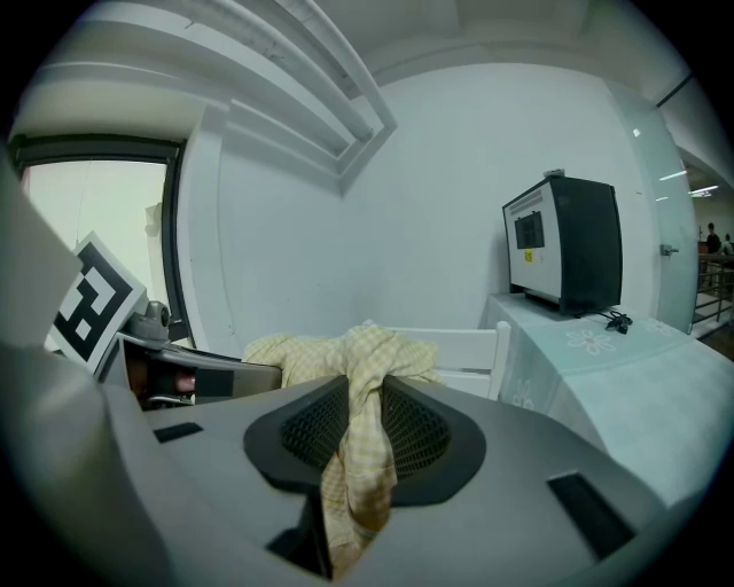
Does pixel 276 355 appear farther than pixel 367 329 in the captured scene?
Yes

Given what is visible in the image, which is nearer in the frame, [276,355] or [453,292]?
[276,355]

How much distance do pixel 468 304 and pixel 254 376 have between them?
1.14 metres

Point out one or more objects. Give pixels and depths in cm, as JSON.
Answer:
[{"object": "garment", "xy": [359, 378], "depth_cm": 10.1}]

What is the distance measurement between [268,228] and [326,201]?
20.75 inches

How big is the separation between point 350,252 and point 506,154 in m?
1.25

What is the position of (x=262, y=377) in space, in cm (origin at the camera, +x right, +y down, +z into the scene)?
(-7.9, 6.4, 11.1)

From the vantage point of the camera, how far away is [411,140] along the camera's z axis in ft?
3.10

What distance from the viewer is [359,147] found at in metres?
1.11

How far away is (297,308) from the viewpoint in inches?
33.43

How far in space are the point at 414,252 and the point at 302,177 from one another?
852 millimetres

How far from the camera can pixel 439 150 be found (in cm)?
88.4

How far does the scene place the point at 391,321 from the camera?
124.2 centimetres

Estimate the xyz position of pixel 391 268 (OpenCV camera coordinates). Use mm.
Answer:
(166, -162, 1175)

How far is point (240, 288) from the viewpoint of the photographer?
1.958ft

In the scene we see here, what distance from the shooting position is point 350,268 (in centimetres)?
128.3

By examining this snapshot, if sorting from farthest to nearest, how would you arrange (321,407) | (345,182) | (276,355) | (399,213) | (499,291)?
(345,182), (399,213), (499,291), (276,355), (321,407)

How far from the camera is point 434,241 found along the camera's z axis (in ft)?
3.35
